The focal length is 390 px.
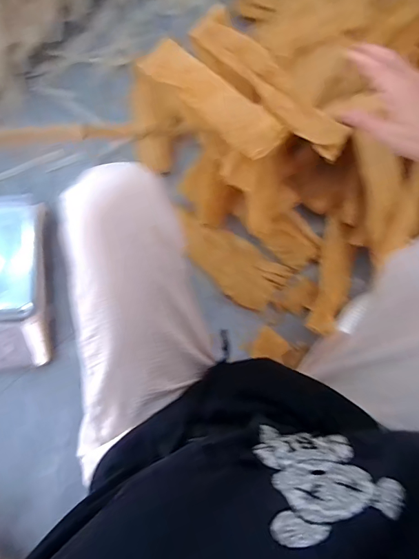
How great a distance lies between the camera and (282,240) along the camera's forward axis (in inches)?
31.49

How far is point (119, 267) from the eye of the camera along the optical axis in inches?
15.29

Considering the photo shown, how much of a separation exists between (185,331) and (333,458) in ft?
0.727

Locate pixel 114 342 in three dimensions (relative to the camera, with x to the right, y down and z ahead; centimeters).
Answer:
(-9.9, 6.5, 39.7)

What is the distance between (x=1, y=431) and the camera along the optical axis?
74.6cm

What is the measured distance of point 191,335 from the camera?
46.2cm

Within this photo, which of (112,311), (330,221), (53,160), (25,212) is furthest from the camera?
(53,160)

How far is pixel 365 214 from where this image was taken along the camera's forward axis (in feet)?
2.505

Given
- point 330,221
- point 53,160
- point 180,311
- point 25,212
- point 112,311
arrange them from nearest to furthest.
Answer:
point 112,311 → point 180,311 → point 25,212 → point 330,221 → point 53,160

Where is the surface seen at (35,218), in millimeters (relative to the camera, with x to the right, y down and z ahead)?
(-334, -117, 713)

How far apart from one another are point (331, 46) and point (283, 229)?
358 mm

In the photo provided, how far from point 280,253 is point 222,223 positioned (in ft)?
0.440

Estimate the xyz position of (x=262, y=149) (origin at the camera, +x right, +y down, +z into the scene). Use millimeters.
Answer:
(88, -217, 646)

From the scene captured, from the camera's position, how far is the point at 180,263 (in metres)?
0.427

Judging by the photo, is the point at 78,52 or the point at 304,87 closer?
the point at 304,87

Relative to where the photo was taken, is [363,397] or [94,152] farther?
[94,152]

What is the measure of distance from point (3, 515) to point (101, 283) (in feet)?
1.994

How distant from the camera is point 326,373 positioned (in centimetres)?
48.3

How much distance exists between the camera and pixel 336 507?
8.27 inches

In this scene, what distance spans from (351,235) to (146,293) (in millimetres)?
530

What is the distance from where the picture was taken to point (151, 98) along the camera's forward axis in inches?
30.49

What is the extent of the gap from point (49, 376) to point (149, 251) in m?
0.520

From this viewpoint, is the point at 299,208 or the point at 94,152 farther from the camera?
the point at 94,152
